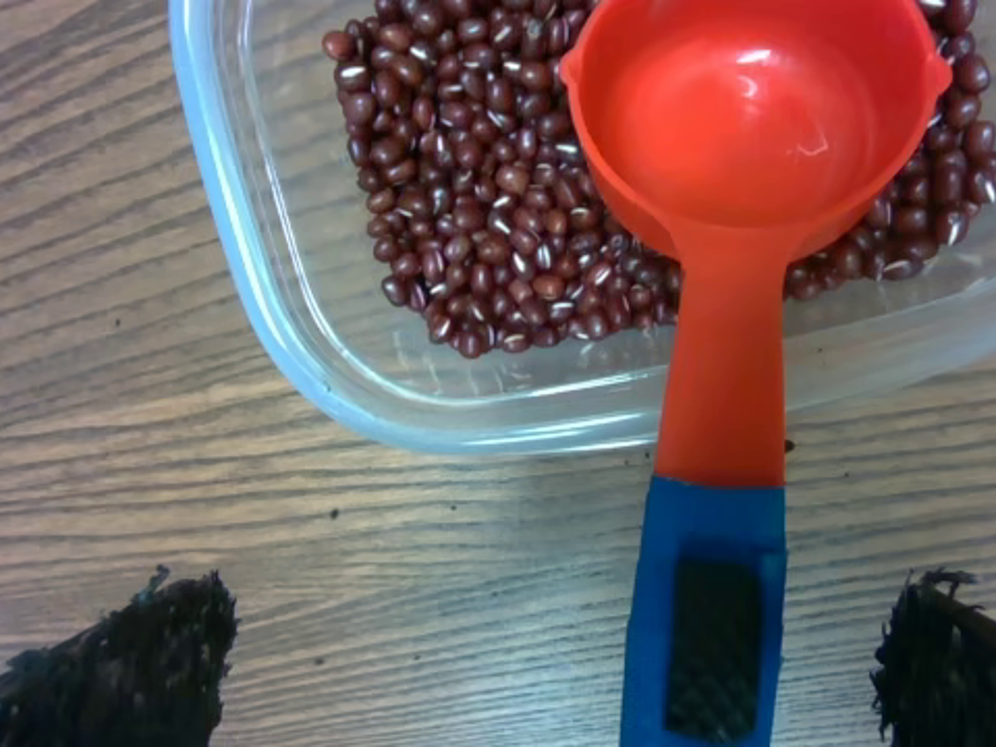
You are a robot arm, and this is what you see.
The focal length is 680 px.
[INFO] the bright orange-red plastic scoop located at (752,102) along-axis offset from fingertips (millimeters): 78
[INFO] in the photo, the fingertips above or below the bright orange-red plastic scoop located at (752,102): below
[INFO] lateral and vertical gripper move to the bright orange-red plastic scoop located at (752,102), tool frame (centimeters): right: 3.8, up: 6.4
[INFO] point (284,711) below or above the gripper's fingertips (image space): below
